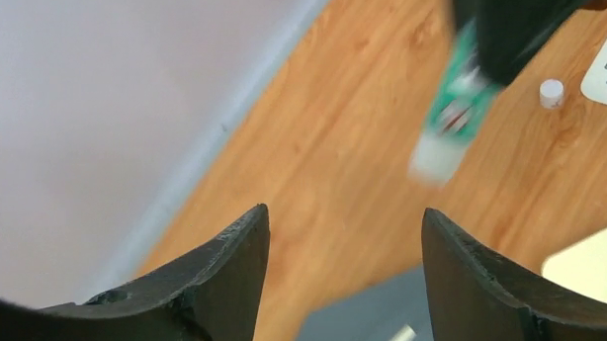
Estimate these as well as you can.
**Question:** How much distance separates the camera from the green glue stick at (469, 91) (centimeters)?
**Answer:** 14.0

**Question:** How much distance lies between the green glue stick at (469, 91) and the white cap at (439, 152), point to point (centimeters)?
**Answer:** 2.3

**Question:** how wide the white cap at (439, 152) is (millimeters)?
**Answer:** 17

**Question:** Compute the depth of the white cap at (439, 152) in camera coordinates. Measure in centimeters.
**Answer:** 15.0

